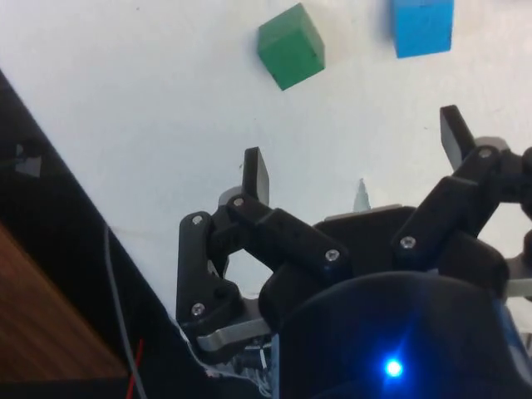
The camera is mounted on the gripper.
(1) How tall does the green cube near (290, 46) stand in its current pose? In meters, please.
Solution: Approx. 0.05 meters.
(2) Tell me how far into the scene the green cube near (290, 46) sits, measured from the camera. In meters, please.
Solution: Approx. 0.47 meters.
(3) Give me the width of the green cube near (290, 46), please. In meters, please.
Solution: Approx. 0.06 meters.
